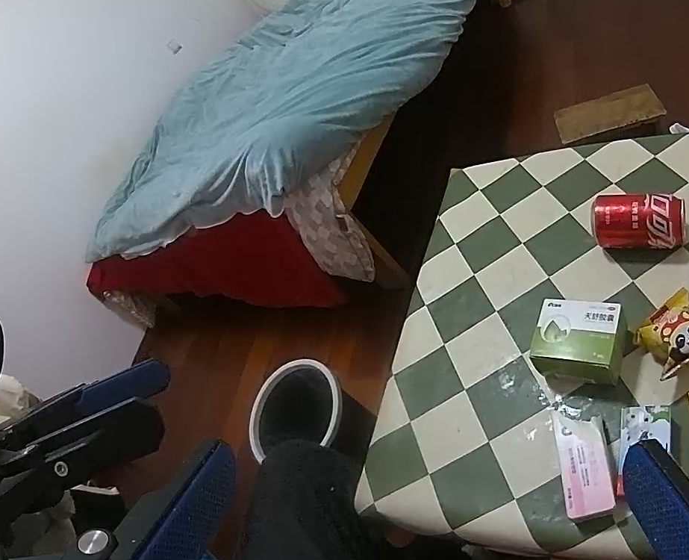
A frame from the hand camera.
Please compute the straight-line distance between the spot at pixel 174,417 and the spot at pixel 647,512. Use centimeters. roughly 186.8 cm
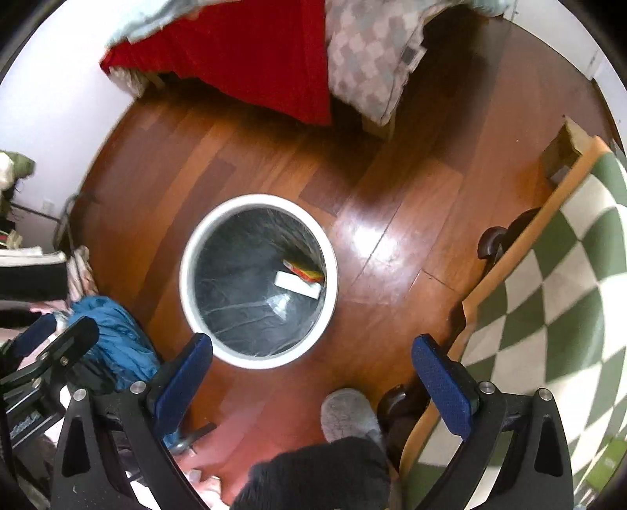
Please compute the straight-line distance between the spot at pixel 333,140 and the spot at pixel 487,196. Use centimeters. roughly 46.4 cm
